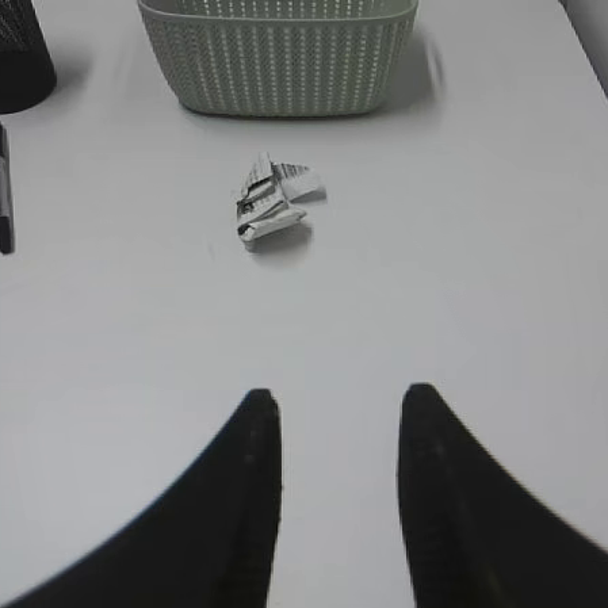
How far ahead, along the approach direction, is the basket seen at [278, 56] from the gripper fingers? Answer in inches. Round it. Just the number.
16
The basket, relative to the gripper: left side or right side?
left
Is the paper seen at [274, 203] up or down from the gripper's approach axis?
down
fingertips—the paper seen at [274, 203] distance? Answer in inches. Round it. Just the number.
13
